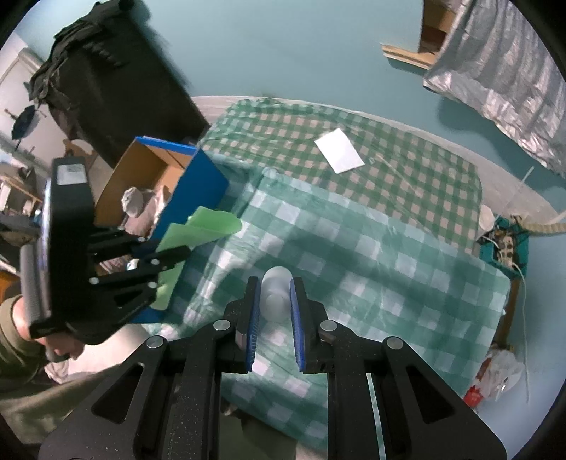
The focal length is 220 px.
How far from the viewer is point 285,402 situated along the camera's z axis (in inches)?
10.15

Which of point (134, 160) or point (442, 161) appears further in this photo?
point (442, 161)

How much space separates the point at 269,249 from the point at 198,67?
38.69 inches

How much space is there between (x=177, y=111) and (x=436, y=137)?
127.3 cm

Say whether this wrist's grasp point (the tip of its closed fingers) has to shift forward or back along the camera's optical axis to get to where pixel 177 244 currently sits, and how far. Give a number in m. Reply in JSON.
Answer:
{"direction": "forward", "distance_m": 0.076}

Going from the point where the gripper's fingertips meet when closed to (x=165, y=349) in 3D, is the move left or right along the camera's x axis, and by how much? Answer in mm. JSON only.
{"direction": "left", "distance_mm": 41}

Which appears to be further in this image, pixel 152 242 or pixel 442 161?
pixel 442 161

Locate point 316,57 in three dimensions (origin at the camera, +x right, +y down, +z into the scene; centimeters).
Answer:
(14.4, -58.6, 56.5)

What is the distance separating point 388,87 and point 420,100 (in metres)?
0.121

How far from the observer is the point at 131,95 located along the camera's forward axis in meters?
0.715

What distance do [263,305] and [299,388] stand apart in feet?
0.797

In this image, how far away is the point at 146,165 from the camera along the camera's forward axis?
437mm

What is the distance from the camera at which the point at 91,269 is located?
12.8 cm

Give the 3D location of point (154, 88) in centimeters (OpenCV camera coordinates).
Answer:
(-60.5, -71.0, 80.7)

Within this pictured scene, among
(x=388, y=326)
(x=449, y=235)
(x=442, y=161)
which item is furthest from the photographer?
(x=442, y=161)

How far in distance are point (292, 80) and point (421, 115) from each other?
0.515 meters

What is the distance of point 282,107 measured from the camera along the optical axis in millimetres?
847

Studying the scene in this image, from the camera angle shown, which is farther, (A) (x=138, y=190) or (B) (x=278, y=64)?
(B) (x=278, y=64)

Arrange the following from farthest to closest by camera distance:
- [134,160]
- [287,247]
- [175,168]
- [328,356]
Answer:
[175,168] > [134,160] > [287,247] > [328,356]

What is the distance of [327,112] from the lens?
772mm

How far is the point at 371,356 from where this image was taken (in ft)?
0.213

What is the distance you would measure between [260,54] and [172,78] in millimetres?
563

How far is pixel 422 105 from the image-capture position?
52.9 centimetres

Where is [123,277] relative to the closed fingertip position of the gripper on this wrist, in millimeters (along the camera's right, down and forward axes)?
(-120, 2, 11)

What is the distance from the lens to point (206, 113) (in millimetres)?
1167

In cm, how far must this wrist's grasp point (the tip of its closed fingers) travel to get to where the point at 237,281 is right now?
22.6

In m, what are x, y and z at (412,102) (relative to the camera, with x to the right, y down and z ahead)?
(0.477, -0.435, 0.546)
